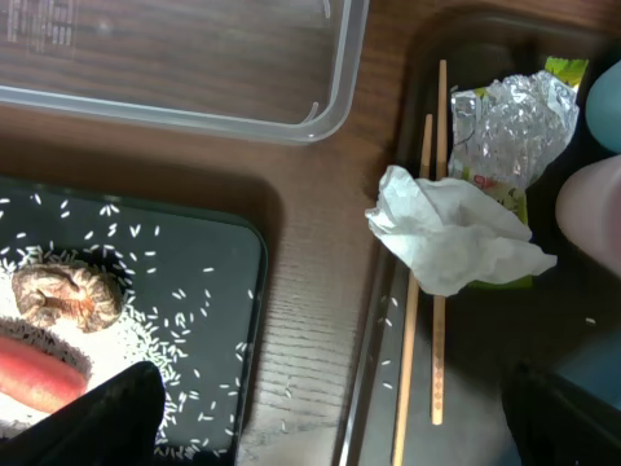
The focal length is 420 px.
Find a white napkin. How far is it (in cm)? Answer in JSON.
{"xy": [456, 237], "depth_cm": 24.5}
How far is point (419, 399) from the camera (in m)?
0.285
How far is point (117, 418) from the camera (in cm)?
7.6
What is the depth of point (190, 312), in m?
0.278
